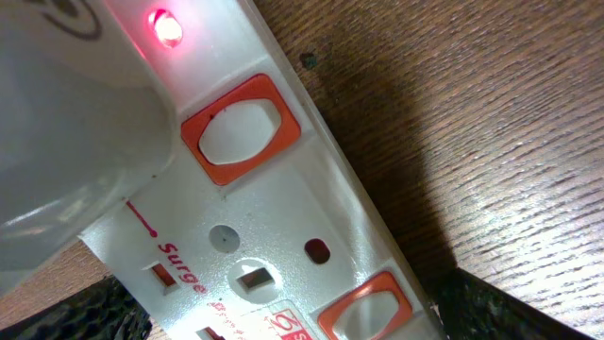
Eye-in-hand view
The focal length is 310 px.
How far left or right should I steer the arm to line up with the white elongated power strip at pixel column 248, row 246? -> Best guess: 1.1 cm left.
